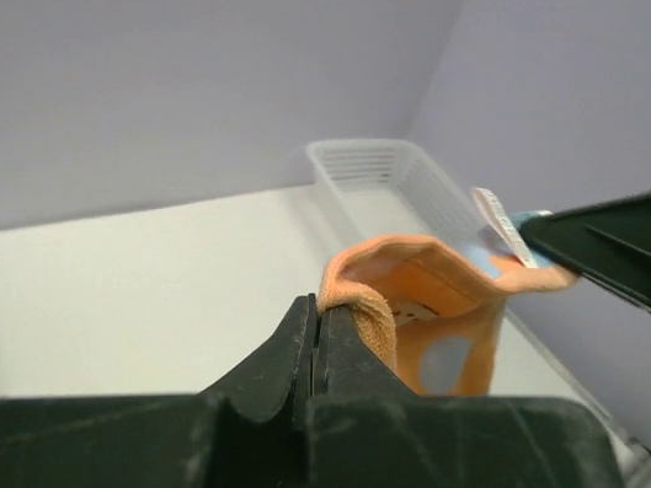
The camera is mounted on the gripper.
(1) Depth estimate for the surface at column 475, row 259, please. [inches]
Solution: 9.7 in
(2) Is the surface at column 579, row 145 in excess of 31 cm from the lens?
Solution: Yep
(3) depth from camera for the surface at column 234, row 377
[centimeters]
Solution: 8.6 cm
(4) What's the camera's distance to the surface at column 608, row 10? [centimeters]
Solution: 66.7 cm
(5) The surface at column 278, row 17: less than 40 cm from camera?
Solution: Nope
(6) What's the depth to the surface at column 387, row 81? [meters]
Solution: 0.898 m
